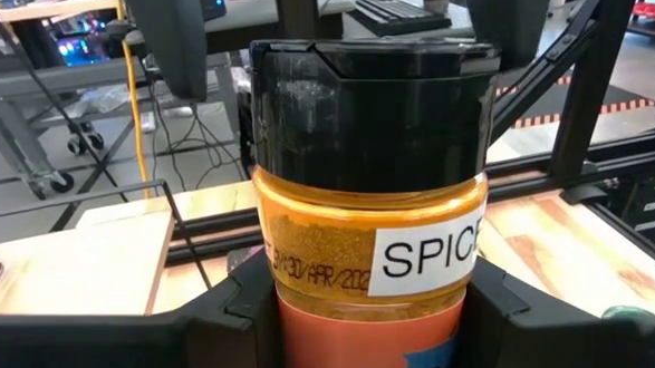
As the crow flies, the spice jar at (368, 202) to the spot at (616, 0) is 502 mm.
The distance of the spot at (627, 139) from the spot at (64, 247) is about 789 mm.
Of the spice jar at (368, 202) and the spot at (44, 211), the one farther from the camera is the spot at (44, 211).
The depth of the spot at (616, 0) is 392 mm.
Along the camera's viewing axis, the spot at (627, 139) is 590 mm out.
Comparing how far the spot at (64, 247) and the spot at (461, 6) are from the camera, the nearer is the spot at (64, 247).
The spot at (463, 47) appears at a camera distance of 48 mm.
